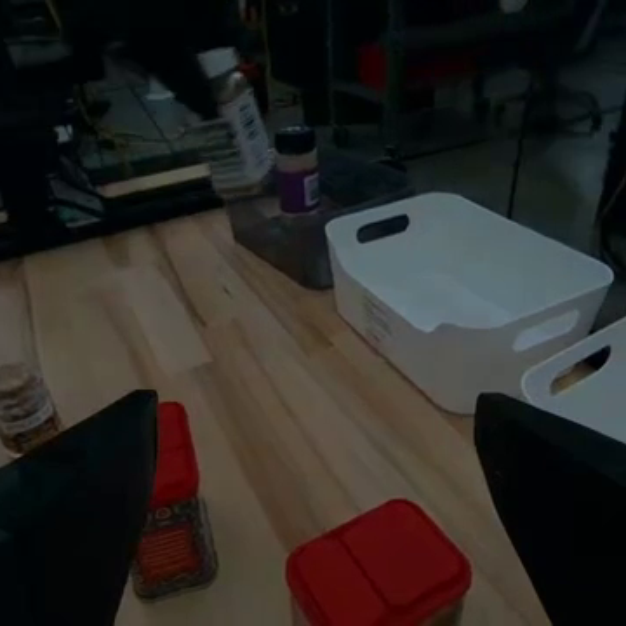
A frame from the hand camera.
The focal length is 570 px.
Prompt: If the square red cap seen at (176, 463) were pushed to the left in the image, would it end up nearer the photo's centre?
(1) no
(2) yes
Response: (1)

Prompt: Swiping on a touchscreen showing this image from the red-capped spice jar seen at (176, 557) straight over to the red square-capped spice jar seen at (381, 574), would the swipe go left or right?
(1) left
(2) right
Response: (2)

Prompt: Would packing the red-capped spice jar seen at (176, 557) away shrink the tally of items left of the gripper in the camera's view?
(1) no
(2) yes
Response: (2)

Prompt: For the square red cap seen at (176, 463) to have a smaller x coordinate than the red square-capped spice jar seen at (381, 574), which way must the x-axis increase across the image: left or right?
(1) right
(2) left
Response: (1)

